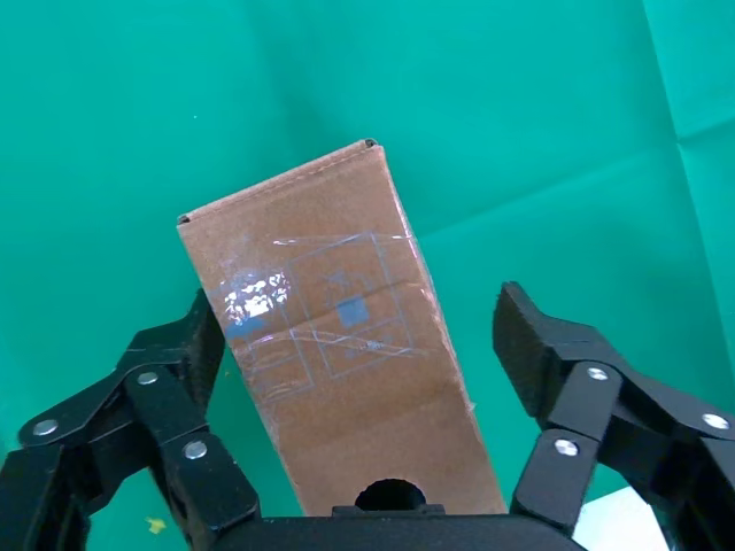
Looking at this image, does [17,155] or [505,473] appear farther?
[505,473]

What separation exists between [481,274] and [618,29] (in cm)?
18.8

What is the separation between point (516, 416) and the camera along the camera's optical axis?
1.302ft

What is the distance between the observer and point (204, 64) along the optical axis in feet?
1.00

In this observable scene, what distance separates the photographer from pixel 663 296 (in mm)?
401

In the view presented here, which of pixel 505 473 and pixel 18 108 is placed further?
pixel 505 473

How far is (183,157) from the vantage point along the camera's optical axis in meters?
0.31

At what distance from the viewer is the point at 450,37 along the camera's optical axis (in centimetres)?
32.9

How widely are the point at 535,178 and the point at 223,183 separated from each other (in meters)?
0.22

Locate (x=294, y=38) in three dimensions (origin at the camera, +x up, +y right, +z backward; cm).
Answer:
(14.8, -4.6, -31.1)

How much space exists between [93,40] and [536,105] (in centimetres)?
28.8

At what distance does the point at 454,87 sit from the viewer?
33.7cm

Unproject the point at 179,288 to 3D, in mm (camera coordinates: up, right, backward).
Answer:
(-9, -128, -331)

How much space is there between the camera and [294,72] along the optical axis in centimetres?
31.5

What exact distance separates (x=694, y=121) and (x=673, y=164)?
3.2cm

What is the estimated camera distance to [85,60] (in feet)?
0.95
